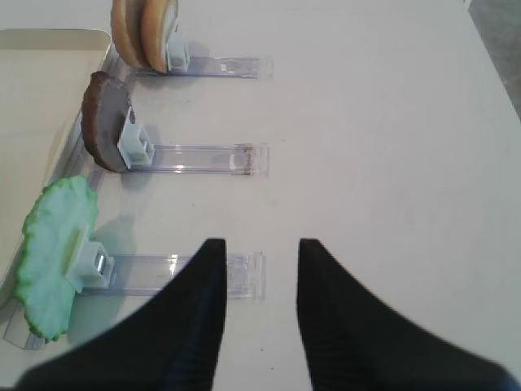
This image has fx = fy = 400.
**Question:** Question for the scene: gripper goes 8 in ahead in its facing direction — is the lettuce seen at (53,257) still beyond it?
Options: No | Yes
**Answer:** No

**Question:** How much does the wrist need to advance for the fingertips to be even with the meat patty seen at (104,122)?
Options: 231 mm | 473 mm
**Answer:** 231 mm

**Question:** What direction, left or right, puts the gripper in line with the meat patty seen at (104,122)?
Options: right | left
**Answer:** left

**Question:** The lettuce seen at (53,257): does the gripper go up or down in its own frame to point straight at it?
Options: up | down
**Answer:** down

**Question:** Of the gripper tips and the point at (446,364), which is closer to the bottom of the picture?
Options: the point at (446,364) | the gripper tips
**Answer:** the point at (446,364)

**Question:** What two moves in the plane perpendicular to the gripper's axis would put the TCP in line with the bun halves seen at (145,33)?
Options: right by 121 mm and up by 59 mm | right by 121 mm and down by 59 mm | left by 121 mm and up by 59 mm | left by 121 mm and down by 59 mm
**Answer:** left by 121 mm and up by 59 mm

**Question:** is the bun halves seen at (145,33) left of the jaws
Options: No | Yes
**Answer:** Yes

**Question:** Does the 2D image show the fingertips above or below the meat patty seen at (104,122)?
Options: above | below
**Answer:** below

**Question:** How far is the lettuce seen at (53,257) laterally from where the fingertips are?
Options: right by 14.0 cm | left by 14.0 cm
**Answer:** left by 14.0 cm

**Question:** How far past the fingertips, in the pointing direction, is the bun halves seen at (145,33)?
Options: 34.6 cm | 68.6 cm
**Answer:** 34.6 cm

